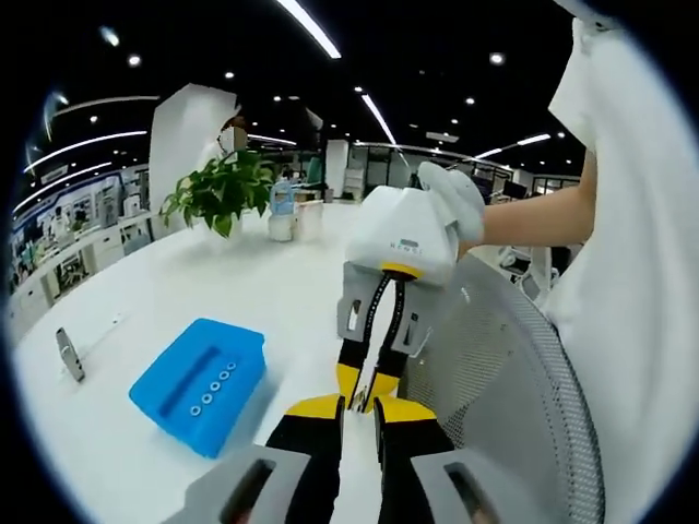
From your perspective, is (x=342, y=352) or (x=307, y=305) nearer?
(x=342, y=352)

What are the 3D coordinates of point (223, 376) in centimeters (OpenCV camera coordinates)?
(-18.5, 12.4, 24.6)

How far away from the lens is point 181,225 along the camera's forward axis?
6.700 feet

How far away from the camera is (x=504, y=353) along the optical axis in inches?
7.53

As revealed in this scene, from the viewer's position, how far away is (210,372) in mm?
244

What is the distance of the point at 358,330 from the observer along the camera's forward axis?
0.182 m

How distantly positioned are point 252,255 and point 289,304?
12.02 inches

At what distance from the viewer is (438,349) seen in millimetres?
293

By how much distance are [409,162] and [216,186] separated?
5.319 metres

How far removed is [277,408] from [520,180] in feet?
19.380

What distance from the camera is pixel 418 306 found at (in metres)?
0.178

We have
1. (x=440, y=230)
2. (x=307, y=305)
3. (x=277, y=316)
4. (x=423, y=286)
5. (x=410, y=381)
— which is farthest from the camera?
(x=307, y=305)

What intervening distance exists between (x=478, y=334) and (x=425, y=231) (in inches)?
7.11

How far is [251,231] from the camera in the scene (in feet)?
2.854

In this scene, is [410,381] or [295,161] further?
[295,161]

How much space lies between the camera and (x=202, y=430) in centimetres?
13.4

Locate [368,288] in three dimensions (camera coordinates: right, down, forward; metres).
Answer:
(0.005, 0.005, 0.183)

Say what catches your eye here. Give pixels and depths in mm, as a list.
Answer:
- potted plant [220,191]: 499 mm
